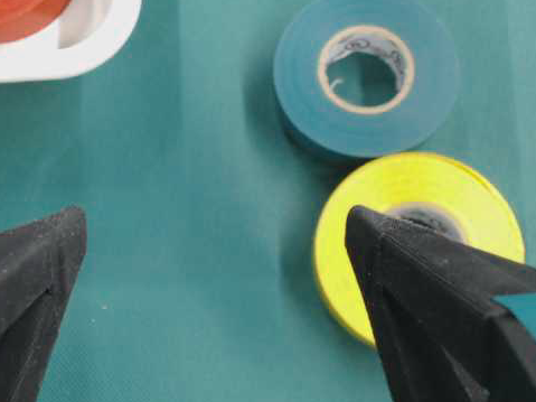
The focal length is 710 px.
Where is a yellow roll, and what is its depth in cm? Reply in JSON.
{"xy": [433, 184], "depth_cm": 26.1}
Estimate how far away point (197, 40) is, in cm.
30.2
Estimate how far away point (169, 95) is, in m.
0.297
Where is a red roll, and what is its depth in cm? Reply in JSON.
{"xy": [3, 8], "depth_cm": 29.1}
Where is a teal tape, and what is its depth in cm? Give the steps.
Pixel: (372, 131)
Opposite edges: (278, 93), (454, 51)
Apparent size = sqrt((454 - 278)**2 + (93 - 51)**2) = 181 px
Physical size ~ 7.0 cm
Depth = focal length * physical size / apparent size = 710 * 7.0 / 181 = 27.5 cm
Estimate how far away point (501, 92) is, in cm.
28.8
